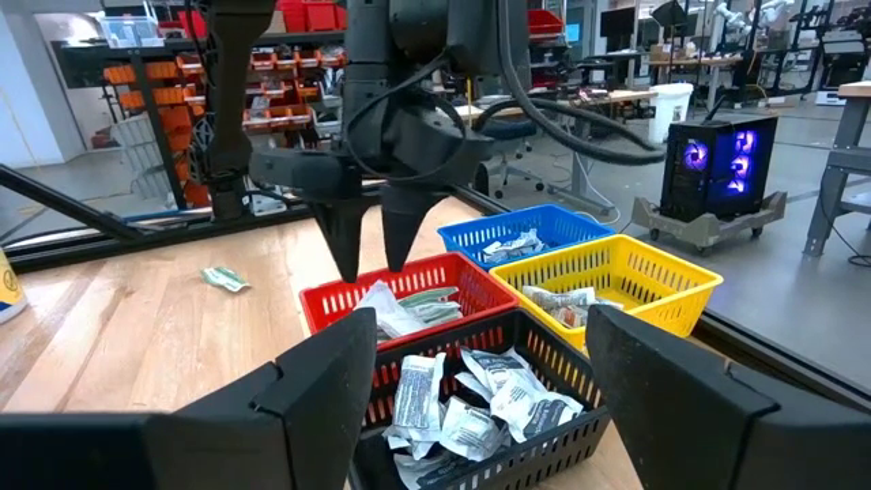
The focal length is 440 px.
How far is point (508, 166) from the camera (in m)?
3.867
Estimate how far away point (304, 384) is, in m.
0.066
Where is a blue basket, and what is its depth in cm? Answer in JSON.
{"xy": [564, 229], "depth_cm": 50.3}
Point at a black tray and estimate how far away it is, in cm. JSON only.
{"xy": [534, 460], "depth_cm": 24.0}
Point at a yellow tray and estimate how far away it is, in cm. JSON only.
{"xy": [660, 286], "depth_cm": 38.8}
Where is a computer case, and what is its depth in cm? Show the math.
Position in the image: (717, 157)
Edges: (718, 121), (718, 217)
Apparent size = 217 - 121 = 96 px
Actual size ~ 49.3 cm
Depth = focal length * actual size / apparent size = 440 * 49.3 / 96 = 226.0 cm
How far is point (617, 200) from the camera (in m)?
2.914
